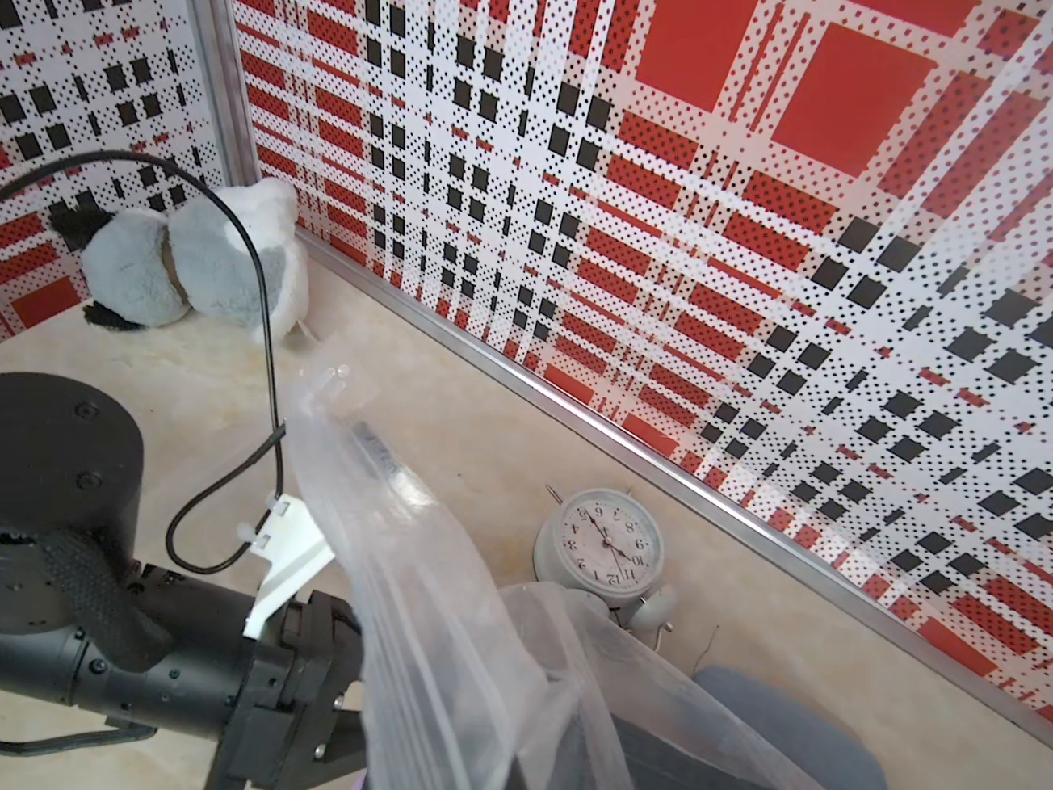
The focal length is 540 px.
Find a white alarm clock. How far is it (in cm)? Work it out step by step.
Position in the image: (602, 542)
Edges: (546, 522), (662, 567)
Span in pixels = √((662 − 546)² + (567 − 522)²) = 124 px
Real span ≈ 11.2 cm
Depth = focal length × real span / span in pixels = 540 × 11.2 / 124 = 48.8 cm
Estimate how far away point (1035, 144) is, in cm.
32.6
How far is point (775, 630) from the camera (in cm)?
53.4
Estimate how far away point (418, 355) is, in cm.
67.2
